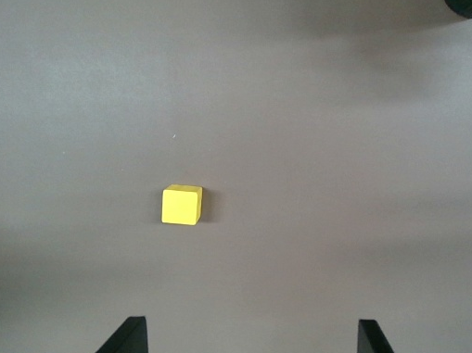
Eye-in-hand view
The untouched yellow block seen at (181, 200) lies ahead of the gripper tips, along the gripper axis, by 36.2 centimeters.
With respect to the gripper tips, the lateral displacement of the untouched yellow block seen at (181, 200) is 12.8 centimeters to the left.
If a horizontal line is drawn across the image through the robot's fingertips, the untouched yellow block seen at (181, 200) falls above it.
